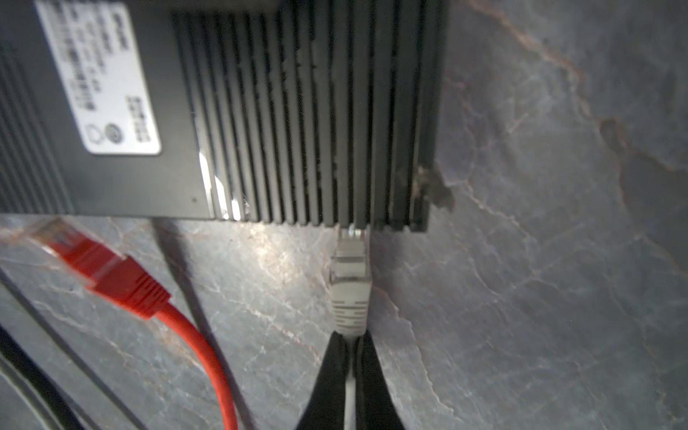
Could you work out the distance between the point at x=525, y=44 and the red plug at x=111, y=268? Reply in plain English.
The estimated distance from the red plug at x=111, y=268 to the point at x=525, y=44 is 139 millimetres.
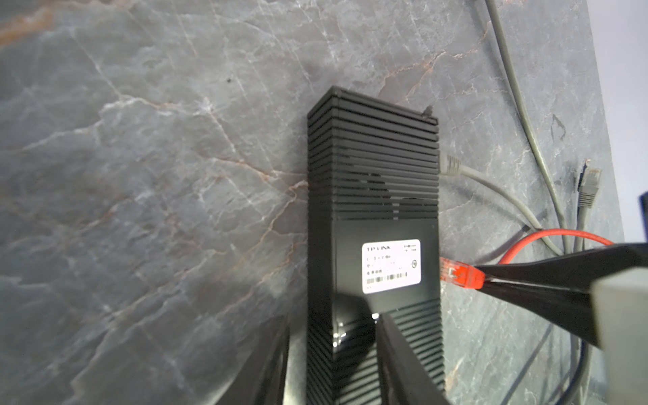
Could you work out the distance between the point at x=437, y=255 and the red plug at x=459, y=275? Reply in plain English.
The estimated distance from the red plug at x=459, y=275 to the point at x=437, y=255 is 32 millimetres.
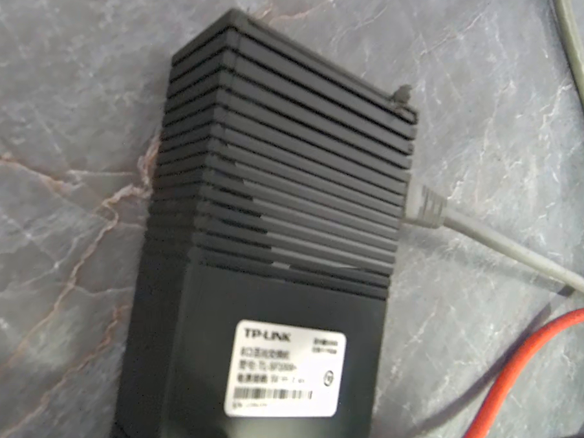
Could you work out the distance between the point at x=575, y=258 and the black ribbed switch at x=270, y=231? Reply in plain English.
The estimated distance from the black ribbed switch at x=270, y=231 to the point at x=575, y=258 is 244 millimetres.
